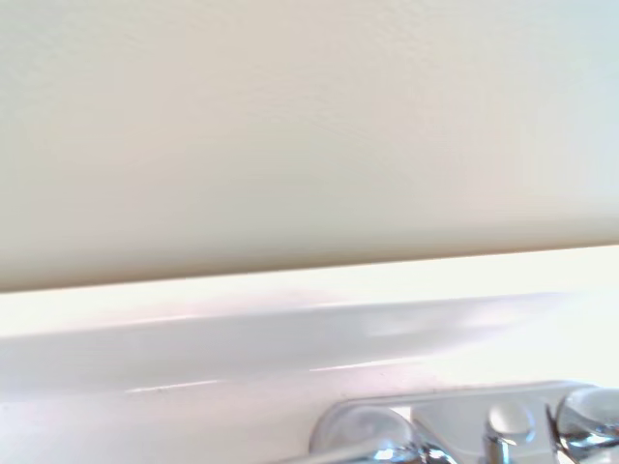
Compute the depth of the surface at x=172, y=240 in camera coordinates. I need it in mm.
322 mm
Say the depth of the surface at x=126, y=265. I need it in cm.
32.6 cm
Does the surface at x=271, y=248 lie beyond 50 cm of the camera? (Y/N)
N
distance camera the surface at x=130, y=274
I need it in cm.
32.9 cm
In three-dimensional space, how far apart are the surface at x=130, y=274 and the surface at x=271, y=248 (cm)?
8.1 cm
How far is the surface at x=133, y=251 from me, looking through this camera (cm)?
32.2 cm
